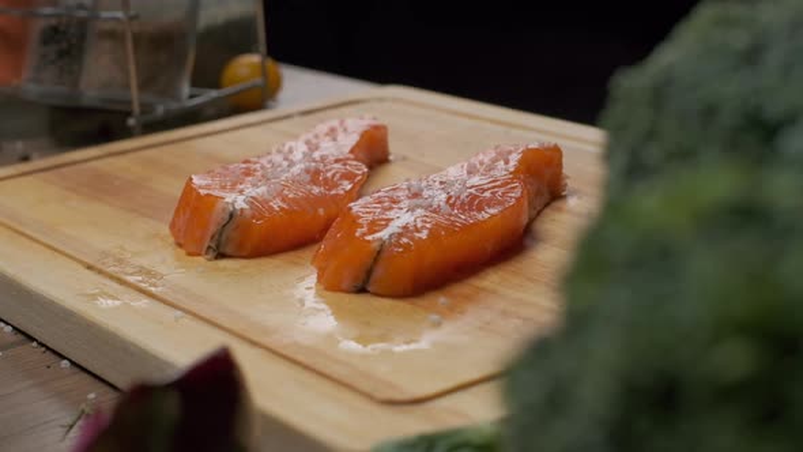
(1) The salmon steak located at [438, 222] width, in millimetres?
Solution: 45 millimetres
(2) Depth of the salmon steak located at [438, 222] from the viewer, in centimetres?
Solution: 76.2 centimetres
